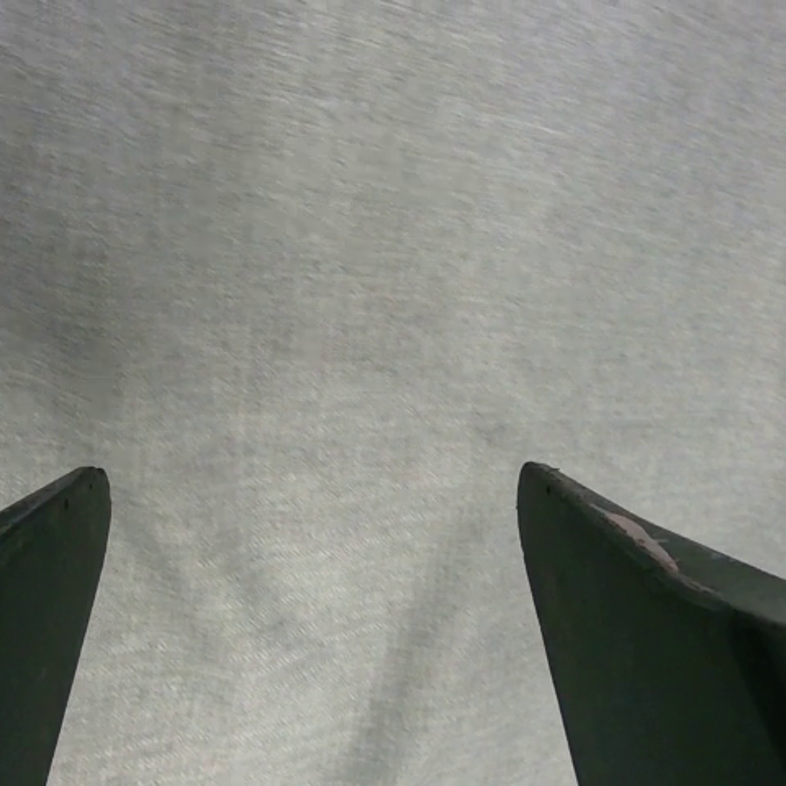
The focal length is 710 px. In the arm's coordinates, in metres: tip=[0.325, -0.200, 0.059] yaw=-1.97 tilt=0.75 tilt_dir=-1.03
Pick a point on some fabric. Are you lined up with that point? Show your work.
Fabric: pixel (295, 257)
Going straight down, the gripper lands at: (218, 414)
Error right in the image ≈ 0.024 m
Error up in the image ≈ 0.041 m
Image right, in the arm's axes = (cos(yaw), sin(yaw)) = (cos(-1.97), sin(-1.97)) = (-0.389, -0.921)
Image up, in the arm's axes = (-sin(yaw), cos(yaw)) = (0.921, -0.389)
Move = error right × image right + error up × image up = 0.024 × (-0.389, -0.921) + 0.041 × (0.921, -0.389) = (0.028, -0.038) m
New position = tip + move = (0.325, -0.200) + (0.028, -0.038) = (0.353, -0.238) m
Distance to move = √(0.028² + (-0.038)²) = 0.047 m
Lined up (within 0.02 m)? 0.047 ≥ 0.02, so no
